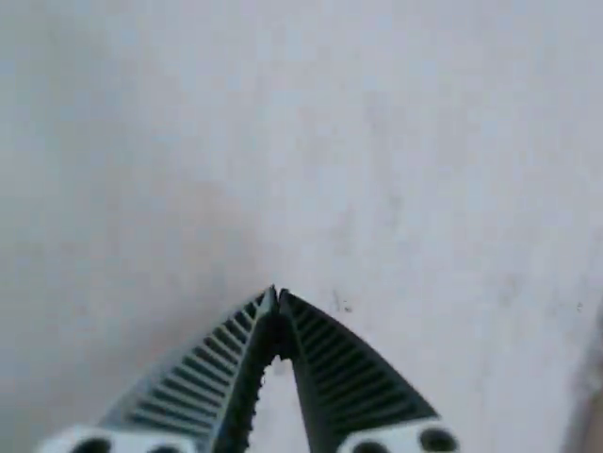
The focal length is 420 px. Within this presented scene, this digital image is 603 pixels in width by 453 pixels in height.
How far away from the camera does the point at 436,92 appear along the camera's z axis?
16.5cm

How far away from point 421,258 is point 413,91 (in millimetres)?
64

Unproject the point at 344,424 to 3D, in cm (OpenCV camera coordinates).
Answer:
(0.8, 3.7, 8.1)

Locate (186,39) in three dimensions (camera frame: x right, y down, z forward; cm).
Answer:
(-4.4, -7.1, 16.2)

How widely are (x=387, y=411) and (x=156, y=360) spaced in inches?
3.39

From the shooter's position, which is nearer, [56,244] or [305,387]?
[305,387]

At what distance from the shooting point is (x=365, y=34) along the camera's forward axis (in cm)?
16.8

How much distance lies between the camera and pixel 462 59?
16.8 cm

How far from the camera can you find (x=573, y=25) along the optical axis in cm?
17.5

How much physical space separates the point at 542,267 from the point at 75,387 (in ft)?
0.540

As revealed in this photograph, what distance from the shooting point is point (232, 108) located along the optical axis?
0.158 meters

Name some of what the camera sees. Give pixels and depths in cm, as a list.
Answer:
- white table (376,141): 15.9 cm
- brownish strip (592,416): 14.5 cm

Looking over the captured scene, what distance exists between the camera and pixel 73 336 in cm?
14.0

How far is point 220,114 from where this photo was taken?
157mm

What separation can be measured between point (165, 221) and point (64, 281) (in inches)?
1.49

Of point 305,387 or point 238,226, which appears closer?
point 305,387

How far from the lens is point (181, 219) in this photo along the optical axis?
149 mm

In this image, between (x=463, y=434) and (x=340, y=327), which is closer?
(x=340, y=327)
